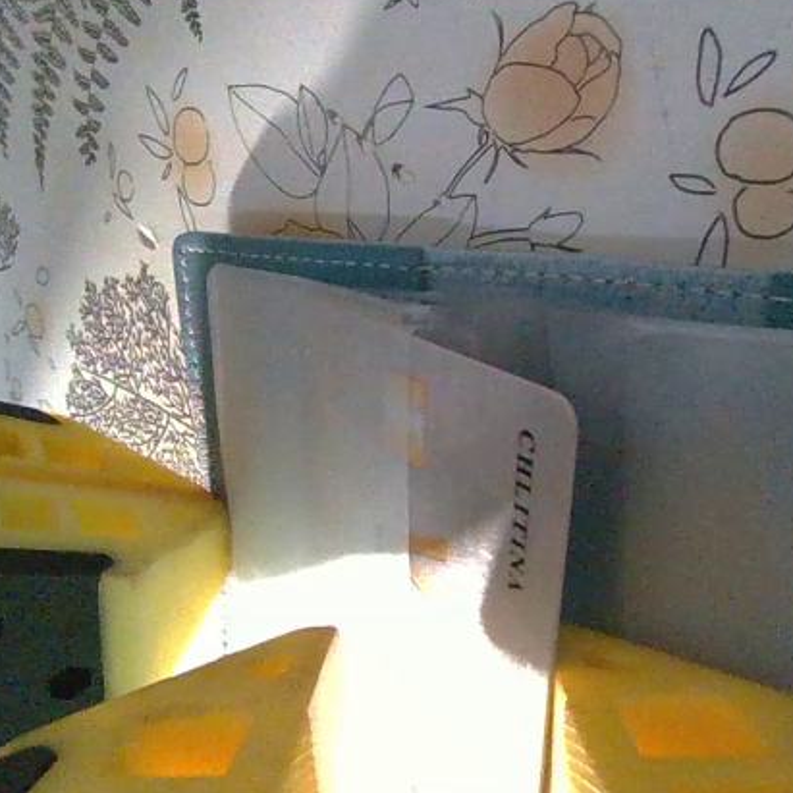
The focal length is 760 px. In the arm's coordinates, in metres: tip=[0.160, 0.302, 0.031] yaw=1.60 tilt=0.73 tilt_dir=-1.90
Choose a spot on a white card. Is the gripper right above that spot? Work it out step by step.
White card: at (469, 492)
Going straight down, the gripper lands at: (448, 653)
Offset right in the picture: about 0.006 m
Offset up in the picture: about 0.024 m
Picture right, in the arm's axes = (cos(yaw), sin(yaw)) = (cos(1.60), sin(1.60)) = (-0.029, 1.000)
Picture up, in the arm's axes = (-sin(yaw), cos(yaw)) = (-1.000, -0.029)
Move = offset right * picture right + offset up * picture up = 0.006 * (-0.029, 1.000) + 0.024 * (-1.000, -0.029) = (-0.024, 0.005) m
New position = tip + move = (0.160, 0.302) + (-0.024, 0.005) = (0.136, 0.307) m
Distance to move = sqrt((-0.024)^2 + 0.005^2) = 0.025 m
Lined up (within 0.02 m)? 0.025 >= 0.02, so no
